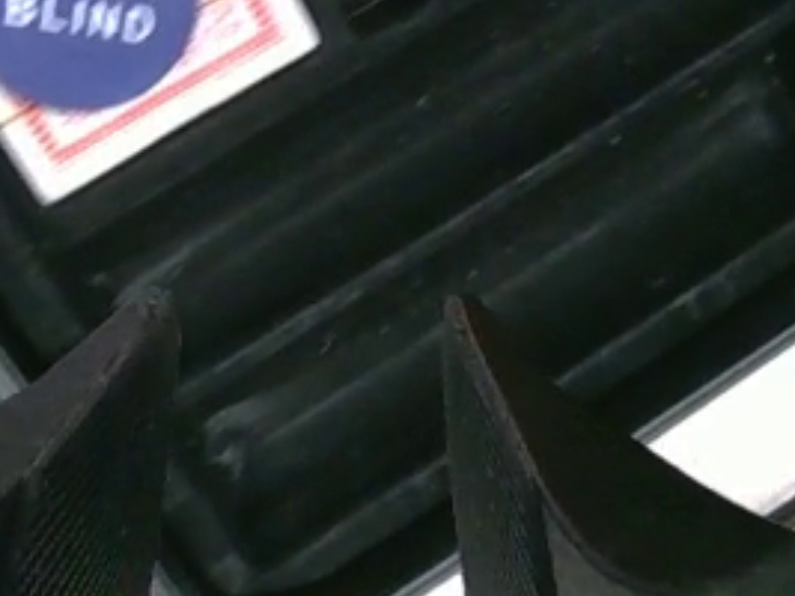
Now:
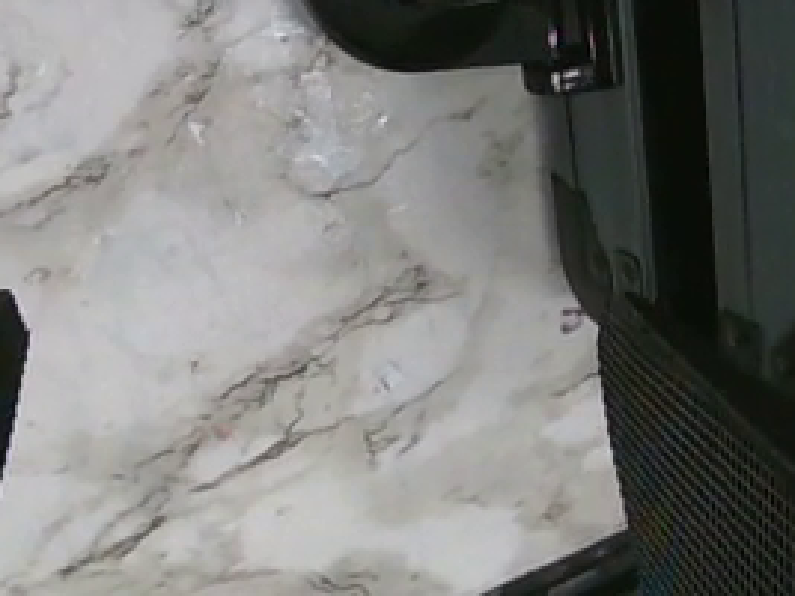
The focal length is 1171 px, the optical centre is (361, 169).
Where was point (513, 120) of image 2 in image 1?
hidden
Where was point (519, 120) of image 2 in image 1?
hidden
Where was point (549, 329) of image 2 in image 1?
out of view
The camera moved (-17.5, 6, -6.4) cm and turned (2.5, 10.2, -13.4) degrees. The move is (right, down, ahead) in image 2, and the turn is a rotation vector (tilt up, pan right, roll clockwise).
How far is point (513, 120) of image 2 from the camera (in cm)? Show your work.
In image 1: hidden, so can't triangulate
Depth by eye: about 32.1 cm
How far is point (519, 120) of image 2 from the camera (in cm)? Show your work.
In image 1: hidden, so can't triangulate
Depth by eye: about 32.2 cm
